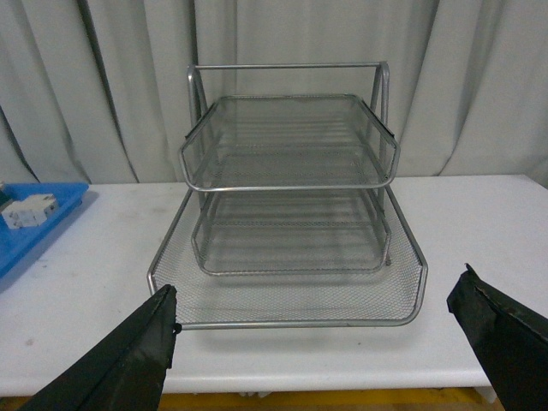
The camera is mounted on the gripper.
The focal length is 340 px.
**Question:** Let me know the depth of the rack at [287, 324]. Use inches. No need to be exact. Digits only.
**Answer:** 12

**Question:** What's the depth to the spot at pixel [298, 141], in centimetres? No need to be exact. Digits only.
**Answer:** 69

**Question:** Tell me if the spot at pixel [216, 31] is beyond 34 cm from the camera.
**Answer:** Yes

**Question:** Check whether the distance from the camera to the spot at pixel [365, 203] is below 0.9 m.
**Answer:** Yes

